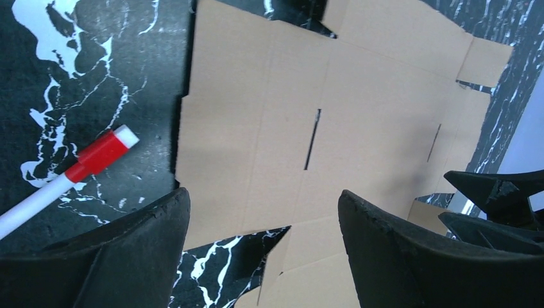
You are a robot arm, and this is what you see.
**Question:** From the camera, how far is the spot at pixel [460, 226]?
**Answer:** 0.304m

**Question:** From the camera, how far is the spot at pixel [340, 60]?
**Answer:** 0.246m

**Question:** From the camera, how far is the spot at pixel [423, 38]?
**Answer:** 0.308m

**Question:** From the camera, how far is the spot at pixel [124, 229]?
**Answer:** 0.086m

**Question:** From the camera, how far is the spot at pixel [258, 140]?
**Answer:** 0.224m

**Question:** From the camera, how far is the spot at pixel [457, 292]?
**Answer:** 0.056m

